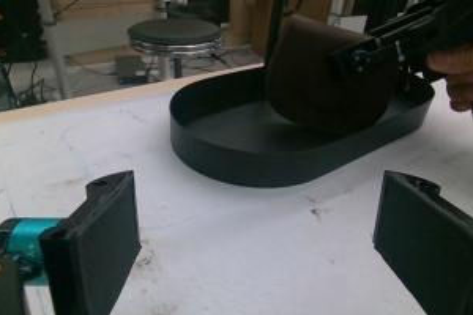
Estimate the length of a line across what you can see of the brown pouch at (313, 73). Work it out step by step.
Real size ≈ 10.7 cm
Edges: (271, 61), (390, 96)
Size in the image = √((390 - 271)² + (96 - 61)²) = 124 px
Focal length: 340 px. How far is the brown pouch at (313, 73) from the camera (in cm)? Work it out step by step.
Distance from the camera = focal length · real size / size in the image = 340 · 10.7 / 124 = 29.3 cm
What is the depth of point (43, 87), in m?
1.85
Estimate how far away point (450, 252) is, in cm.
7.4
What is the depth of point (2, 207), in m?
0.23
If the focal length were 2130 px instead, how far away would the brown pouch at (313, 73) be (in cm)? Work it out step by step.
Distance from the camera = focal length · real size / size in the image = 2130 · 10.7 / 124 = 183.8 cm
